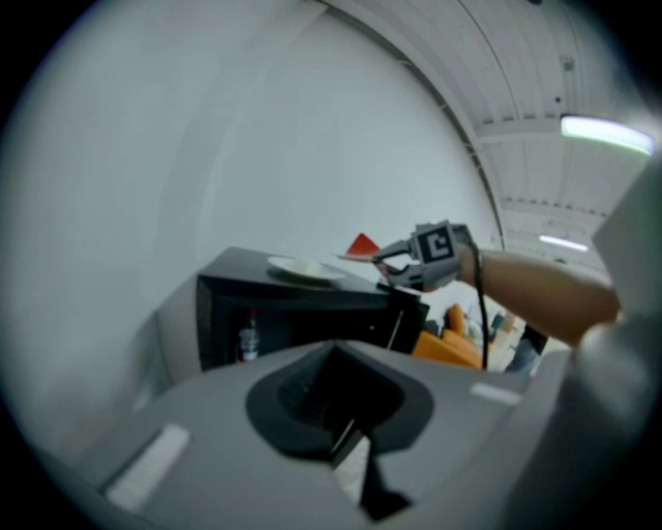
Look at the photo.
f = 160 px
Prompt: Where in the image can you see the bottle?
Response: (x=249, y=336)

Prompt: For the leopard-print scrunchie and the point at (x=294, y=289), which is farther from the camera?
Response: There isn't a leopard-print scrunchie in this view.

